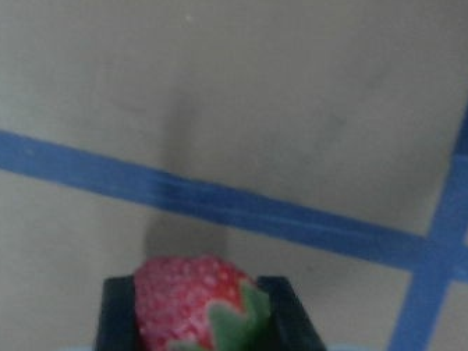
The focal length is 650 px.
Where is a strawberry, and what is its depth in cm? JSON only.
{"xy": [204, 314], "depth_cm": 12.8}
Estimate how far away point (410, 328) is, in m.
0.167
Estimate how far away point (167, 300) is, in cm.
13.1
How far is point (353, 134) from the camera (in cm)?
15.7
